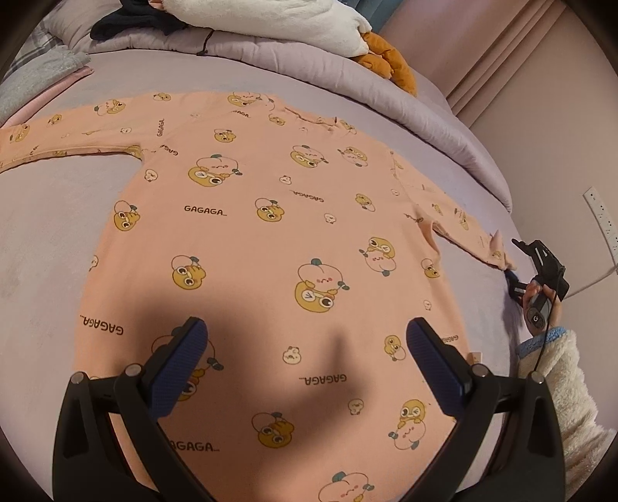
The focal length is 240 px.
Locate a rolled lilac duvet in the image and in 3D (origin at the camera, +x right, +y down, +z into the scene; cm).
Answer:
[309,66], at (-0.1, -37.6, 37.0)

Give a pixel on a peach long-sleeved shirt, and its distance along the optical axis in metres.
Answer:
(270, 231), 0.180 metres

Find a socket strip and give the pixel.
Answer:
[603,219]

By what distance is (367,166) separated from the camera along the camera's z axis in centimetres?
29.9

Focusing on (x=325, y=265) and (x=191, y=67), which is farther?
(x=191, y=67)

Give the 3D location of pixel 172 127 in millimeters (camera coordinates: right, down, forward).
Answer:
(-142, -129, 189)

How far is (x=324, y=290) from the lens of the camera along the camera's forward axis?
0.173 meters

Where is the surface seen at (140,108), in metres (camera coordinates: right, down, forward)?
(-0.199, -0.169, 0.185)

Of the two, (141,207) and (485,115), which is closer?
(141,207)

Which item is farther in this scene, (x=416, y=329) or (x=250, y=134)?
(x=250, y=134)

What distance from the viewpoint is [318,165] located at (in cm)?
25.1

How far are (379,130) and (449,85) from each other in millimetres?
1151

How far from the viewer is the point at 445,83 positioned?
3.093ft

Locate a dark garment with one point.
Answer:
(134, 23)

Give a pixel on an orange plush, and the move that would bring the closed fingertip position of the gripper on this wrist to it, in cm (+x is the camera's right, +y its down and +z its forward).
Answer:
(386,66), offset (22.0, -56.8, 36.6)

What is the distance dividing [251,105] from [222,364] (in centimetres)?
29.5

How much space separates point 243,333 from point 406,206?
9.84 inches

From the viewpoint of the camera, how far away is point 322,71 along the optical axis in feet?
1.240

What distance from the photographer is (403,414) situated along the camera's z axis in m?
0.142

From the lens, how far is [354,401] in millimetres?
136

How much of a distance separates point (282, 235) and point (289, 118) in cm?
19.2

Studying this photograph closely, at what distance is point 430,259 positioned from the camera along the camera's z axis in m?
0.247
